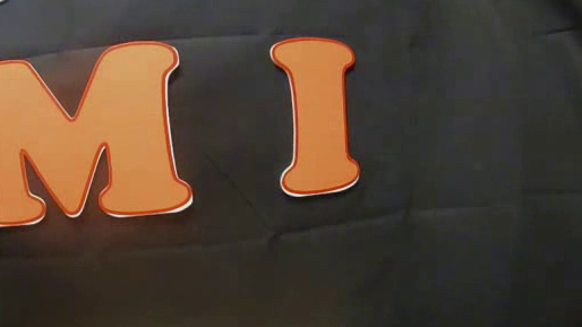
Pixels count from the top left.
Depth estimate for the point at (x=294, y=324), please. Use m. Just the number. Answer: 0.744
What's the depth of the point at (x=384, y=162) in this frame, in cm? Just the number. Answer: 76.3
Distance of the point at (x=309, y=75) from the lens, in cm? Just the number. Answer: 67.5
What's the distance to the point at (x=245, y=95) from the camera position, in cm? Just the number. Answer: 63.7
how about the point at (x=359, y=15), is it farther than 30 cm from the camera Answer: Yes.
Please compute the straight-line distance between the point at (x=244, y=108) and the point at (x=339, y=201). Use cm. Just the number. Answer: 27.8
